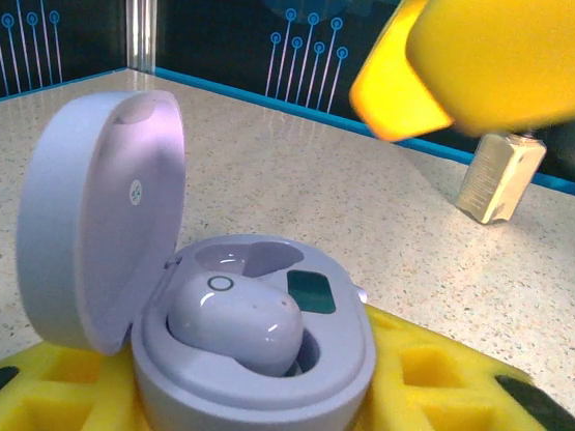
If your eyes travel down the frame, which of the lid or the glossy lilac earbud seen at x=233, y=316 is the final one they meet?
The glossy lilac earbud

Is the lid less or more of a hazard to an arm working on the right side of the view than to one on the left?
Less

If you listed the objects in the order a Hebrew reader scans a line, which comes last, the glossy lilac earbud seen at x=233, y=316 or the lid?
The lid

